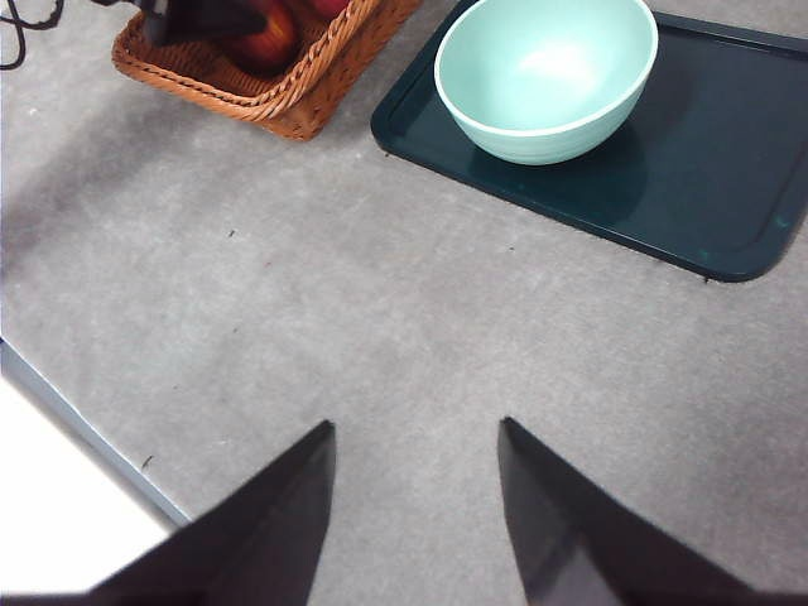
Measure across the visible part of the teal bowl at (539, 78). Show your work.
True size: about 11.0 cm
Edge pixels: (436, 82), (644, 82)
Apparent size = 644 - 436 = 208 px
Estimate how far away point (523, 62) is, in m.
0.37
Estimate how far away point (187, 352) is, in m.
0.37
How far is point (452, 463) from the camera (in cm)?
29.1
